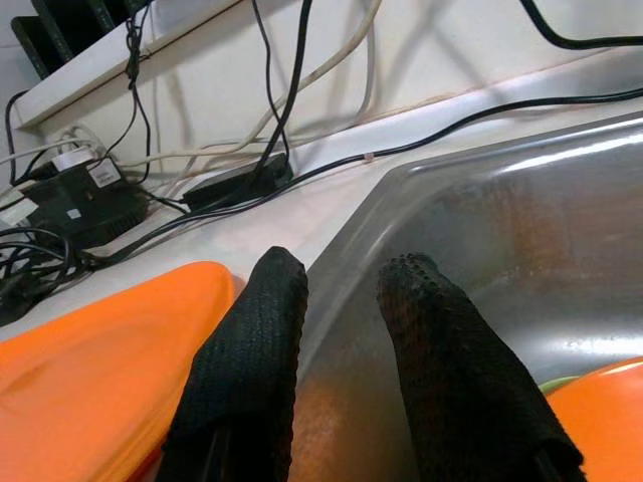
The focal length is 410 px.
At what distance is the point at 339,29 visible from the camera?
40.9 cm

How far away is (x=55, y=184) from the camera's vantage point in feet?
1.797

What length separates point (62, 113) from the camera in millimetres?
672

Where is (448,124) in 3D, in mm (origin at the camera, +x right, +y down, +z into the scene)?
(131, -116, 404)

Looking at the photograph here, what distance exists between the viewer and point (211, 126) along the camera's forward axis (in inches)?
21.48

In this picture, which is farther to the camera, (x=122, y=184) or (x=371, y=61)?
(x=122, y=184)

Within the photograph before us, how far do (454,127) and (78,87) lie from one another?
57.0cm

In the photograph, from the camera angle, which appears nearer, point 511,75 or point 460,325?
point 460,325

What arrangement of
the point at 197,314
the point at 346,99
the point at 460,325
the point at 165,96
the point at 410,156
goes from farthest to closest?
the point at 165,96 → the point at 346,99 → the point at 410,156 → the point at 197,314 → the point at 460,325

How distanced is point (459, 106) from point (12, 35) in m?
0.801

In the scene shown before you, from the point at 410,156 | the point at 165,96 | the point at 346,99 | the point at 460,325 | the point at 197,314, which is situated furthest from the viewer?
the point at 165,96

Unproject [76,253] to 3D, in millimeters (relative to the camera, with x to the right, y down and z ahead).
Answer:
(-281, 18, 458)

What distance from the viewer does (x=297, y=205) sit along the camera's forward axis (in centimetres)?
38.4

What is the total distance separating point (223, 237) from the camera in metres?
0.385

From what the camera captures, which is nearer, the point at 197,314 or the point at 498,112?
the point at 197,314

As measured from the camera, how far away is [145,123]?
0.587m

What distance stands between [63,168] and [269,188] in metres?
0.336

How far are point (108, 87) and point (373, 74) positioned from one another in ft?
1.340

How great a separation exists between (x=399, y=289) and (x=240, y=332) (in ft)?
0.127

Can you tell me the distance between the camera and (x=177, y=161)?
0.610m

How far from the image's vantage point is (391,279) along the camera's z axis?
95mm

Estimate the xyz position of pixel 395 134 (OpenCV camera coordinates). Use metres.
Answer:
(0.082, -0.113, 0.432)

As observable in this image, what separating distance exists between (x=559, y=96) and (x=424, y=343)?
1.229ft
